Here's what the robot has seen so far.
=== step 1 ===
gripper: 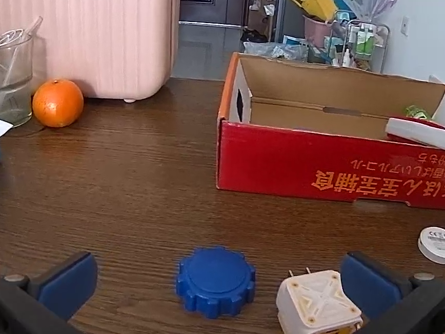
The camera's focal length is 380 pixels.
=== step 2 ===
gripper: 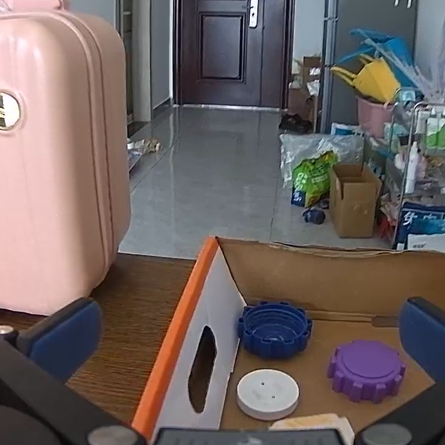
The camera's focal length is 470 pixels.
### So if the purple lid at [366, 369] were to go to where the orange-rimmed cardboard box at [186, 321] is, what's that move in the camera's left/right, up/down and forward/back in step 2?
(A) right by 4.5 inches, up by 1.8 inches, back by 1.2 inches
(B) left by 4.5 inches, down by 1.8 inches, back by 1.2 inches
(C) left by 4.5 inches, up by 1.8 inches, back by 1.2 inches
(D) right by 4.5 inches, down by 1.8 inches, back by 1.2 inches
(C) left by 4.5 inches, up by 1.8 inches, back by 1.2 inches

